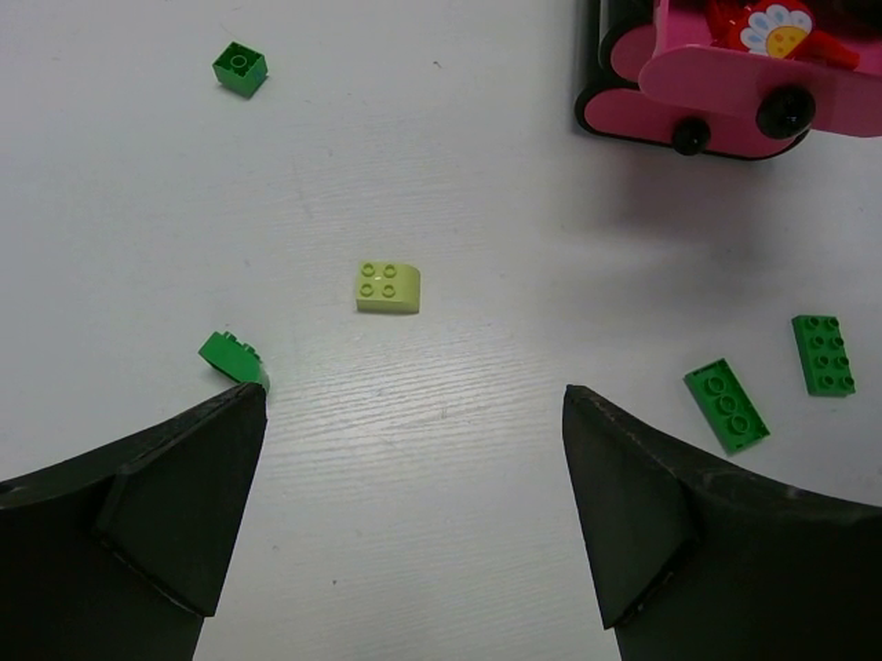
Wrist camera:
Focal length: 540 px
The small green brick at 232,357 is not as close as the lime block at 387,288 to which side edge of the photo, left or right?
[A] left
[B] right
B
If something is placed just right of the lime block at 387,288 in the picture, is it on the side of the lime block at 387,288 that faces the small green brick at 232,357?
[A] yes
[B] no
B
